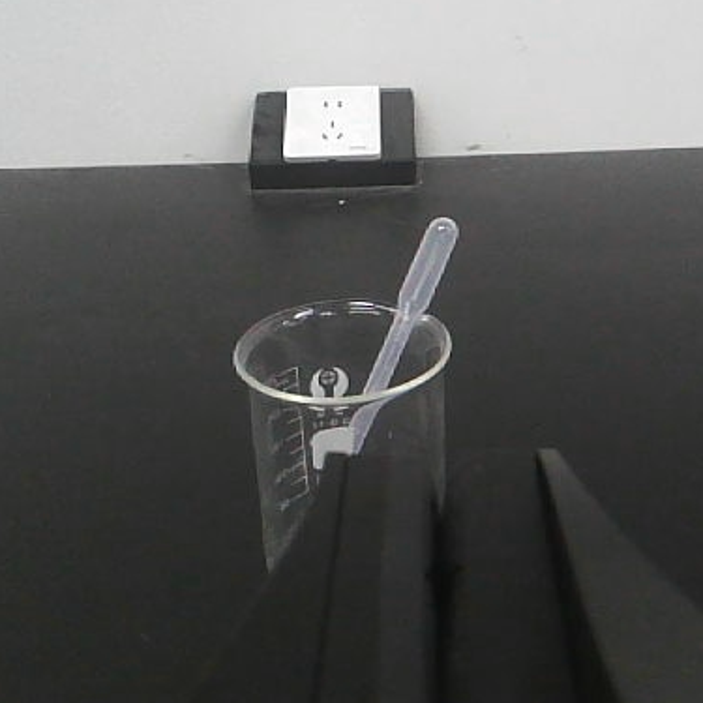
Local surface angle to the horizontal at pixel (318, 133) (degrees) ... 32 degrees
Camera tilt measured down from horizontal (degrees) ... 28 degrees
